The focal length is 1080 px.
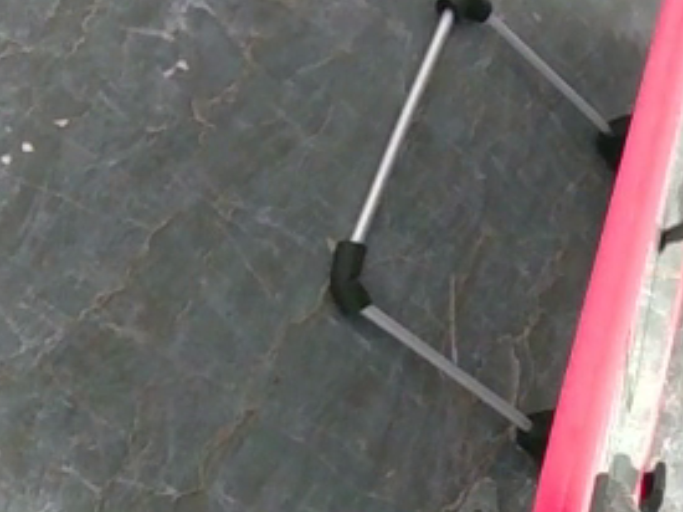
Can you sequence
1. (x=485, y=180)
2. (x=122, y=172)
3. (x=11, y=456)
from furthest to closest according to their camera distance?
(x=485, y=180)
(x=122, y=172)
(x=11, y=456)

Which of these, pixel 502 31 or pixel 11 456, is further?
pixel 502 31

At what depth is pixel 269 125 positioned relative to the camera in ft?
1.239

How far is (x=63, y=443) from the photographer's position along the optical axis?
309 millimetres

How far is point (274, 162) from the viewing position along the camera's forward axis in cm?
37.5

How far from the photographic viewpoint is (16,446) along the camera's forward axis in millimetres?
302

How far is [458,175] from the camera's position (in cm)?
42.8

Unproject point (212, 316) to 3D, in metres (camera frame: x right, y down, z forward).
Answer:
(-0.038, 0.020, 0.346)

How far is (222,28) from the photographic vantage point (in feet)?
1.233

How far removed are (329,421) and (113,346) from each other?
7.7cm

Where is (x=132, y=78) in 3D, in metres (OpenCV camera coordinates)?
(-0.060, -0.052, 0.351)

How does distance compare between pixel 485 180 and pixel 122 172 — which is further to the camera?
pixel 485 180

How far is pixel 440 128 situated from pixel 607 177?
0.341ft

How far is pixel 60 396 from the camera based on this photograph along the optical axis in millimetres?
312

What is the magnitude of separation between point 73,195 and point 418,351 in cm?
13.1

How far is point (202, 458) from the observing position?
33.3 centimetres

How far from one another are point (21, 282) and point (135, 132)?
60mm

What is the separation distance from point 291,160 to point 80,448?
12.2cm

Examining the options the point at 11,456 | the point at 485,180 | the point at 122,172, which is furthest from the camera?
the point at 485,180

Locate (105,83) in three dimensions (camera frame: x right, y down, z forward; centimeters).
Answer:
(-6.7, -5.0, 34.5)

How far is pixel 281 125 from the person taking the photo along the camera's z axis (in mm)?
381

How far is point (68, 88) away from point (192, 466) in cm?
11.5
